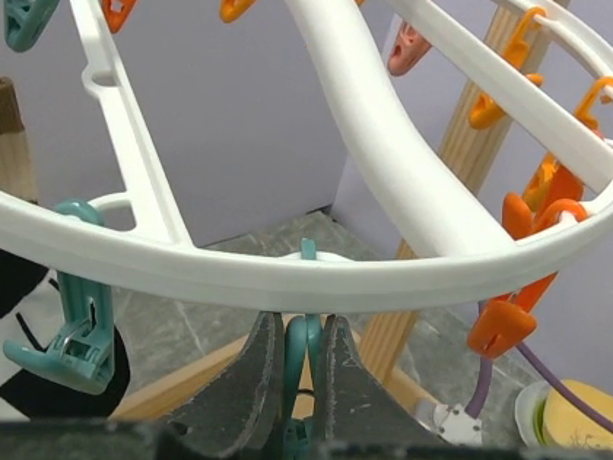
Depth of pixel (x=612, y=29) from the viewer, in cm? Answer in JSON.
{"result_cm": 65.8}
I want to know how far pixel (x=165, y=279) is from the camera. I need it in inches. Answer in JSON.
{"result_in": 4.8}
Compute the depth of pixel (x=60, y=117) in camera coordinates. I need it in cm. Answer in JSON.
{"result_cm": 61.6}
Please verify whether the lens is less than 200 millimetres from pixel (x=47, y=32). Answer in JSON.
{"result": false}
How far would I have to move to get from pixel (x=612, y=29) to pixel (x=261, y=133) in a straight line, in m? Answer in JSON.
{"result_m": 0.460}
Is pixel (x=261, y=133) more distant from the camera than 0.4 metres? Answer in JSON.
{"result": true}
